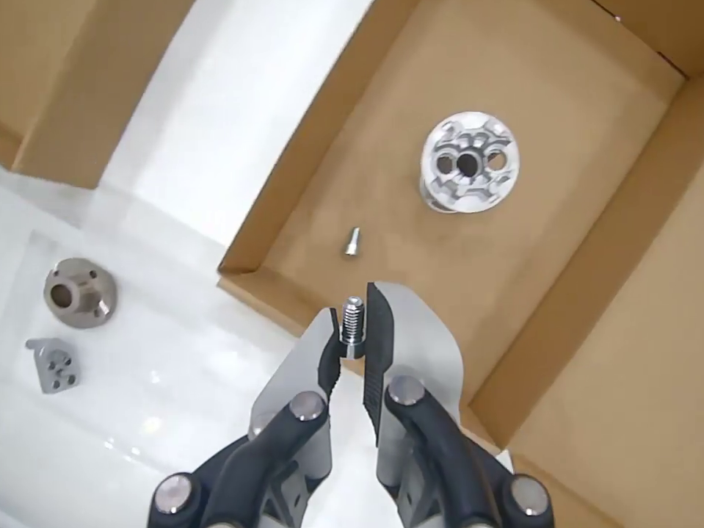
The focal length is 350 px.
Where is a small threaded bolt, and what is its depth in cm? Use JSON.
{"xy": [351, 328], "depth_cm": 12.0}
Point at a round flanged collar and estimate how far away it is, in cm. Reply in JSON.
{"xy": [78, 291], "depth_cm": 26.1}
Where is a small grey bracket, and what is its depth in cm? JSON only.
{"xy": [56, 364], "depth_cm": 27.5}
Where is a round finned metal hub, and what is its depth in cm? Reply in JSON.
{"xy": [470, 163], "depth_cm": 21.3}
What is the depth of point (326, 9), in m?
0.25
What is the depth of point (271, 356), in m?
0.29
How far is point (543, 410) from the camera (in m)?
0.22
